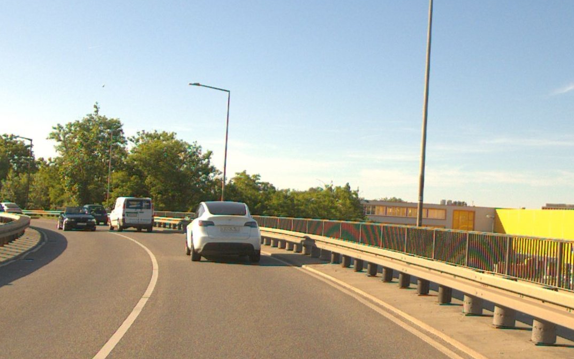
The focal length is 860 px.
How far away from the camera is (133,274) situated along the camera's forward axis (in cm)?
1874

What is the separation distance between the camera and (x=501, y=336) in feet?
32.8

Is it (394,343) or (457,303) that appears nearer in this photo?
(394,343)

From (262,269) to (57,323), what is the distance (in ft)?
33.4

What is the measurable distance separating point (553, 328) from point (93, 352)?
499 cm

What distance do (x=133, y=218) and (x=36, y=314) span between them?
118ft

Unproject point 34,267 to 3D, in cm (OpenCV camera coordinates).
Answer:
(-603, 201, 2069)

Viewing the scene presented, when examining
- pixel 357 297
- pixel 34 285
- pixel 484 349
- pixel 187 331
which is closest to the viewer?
pixel 484 349

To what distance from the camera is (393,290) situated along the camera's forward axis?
15397mm

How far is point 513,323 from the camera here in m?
10.8

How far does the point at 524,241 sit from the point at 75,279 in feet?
30.0

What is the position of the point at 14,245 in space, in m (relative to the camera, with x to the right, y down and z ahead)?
(-8.89, 2.06, 28.38)

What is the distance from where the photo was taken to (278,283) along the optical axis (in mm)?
17480

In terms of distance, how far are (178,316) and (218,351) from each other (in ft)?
9.45

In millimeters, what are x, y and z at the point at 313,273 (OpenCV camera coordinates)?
(616, 2068, 19915)

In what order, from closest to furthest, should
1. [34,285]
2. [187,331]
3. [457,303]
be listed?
[187,331] → [457,303] → [34,285]

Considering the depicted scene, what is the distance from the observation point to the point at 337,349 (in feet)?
30.7

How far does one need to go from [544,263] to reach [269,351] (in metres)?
8.77

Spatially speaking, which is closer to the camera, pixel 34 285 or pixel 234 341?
pixel 234 341

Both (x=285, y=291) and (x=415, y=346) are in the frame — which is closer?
(x=415, y=346)

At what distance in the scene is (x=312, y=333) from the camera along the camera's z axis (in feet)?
34.6

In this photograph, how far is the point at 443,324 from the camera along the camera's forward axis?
11.1 meters

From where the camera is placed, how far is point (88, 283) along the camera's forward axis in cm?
1687
